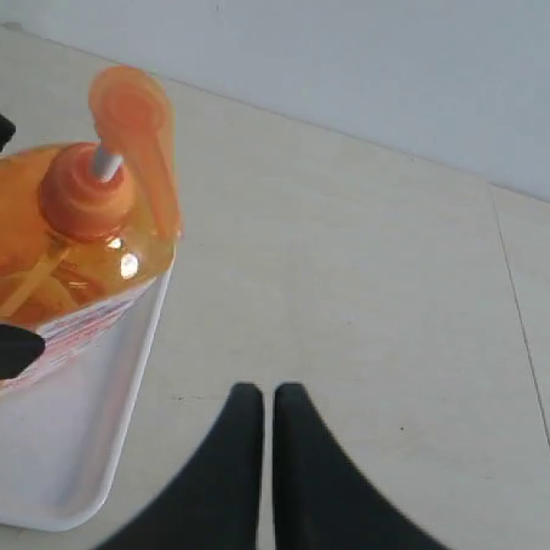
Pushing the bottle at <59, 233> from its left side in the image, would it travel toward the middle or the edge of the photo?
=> the middle
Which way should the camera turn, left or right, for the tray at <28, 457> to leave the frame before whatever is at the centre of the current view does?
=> right
